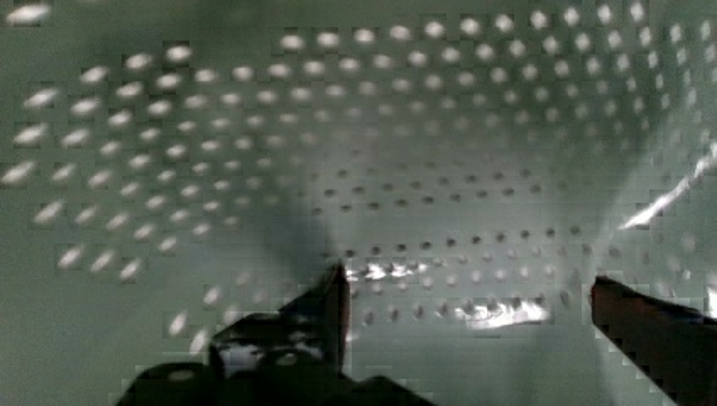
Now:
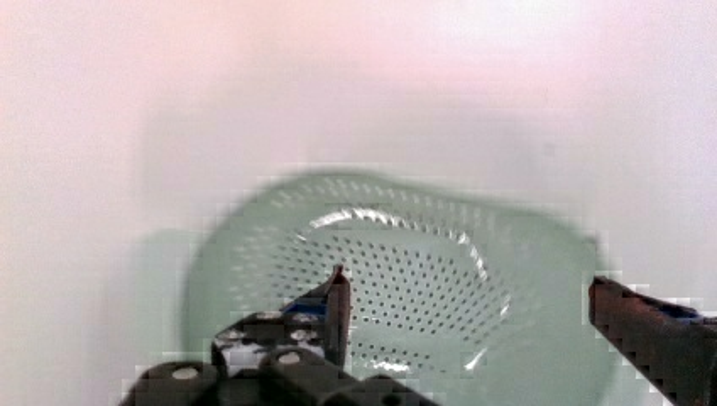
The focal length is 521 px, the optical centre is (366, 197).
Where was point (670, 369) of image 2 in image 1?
on the gripper
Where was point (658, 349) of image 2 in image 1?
on the gripper
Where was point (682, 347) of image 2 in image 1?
on the gripper
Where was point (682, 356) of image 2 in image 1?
on the gripper
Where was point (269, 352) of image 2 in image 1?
on the gripper
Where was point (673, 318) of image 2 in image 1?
on the gripper
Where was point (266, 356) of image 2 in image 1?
on the gripper
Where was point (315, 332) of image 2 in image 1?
on the gripper
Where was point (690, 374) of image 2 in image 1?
on the gripper
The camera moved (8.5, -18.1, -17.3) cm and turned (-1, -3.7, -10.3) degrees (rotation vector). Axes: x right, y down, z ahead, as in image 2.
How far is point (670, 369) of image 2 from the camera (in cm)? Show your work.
In image 1: it moves with the camera, so can't triangulate
Depth ~ 12.9 cm
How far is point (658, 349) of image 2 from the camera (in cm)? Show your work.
In image 1: it moves with the camera, so can't triangulate
Depth ~ 13.5 cm
